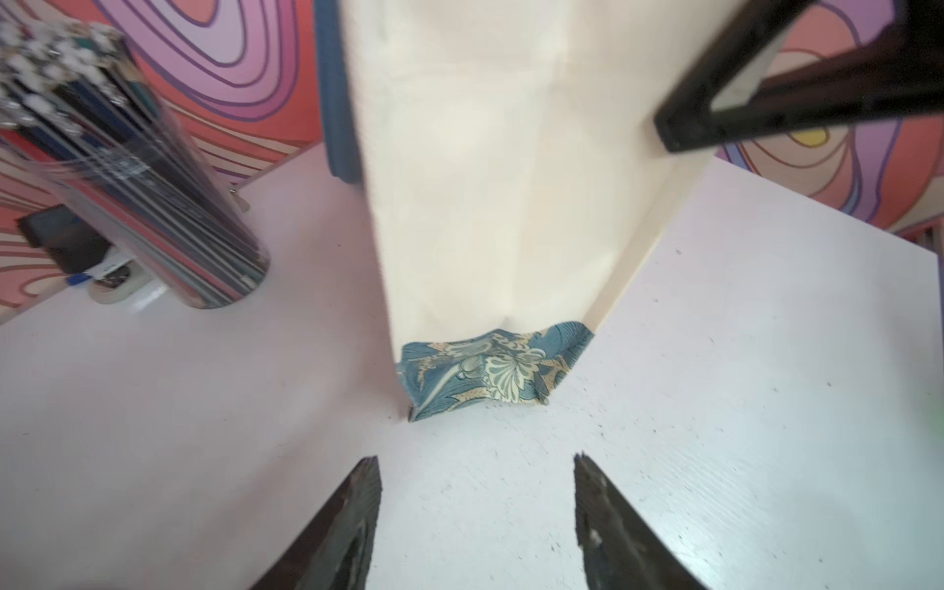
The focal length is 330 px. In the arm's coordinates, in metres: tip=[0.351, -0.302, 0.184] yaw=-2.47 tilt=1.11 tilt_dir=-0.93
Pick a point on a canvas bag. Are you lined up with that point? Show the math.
Canvas bag: pixel (526, 183)
Going straight down, the gripper lands at: (461, 521)
Error right in the picture ≈ 0.019 m
Error up in the picture ≈ 0.086 m
Picture right, in the arm's axes = (cos(yaw), sin(yaw)) = (cos(-2.47), sin(-2.47)) = (-0.783, -0.622)
Picture up, in the arm's axes = (-sin(yaw), cos(yaw)) = (0.622, -0.783)
Move = error right · picture right + error up · picture up = 0.019 · (-0.783, -0.622) + 0.086 · (0.622, -0.783) = (0.039, -0.079) m
Target = tip + move = (0.351, -0.302) + (0.039, -0.079) = (0.390, -0.381) m
Distance to move = √(0.039² + (-0.079)²) = 0.088 m
Lined up (within 0.02 m)? 0.088 ≥ 0.02, so no
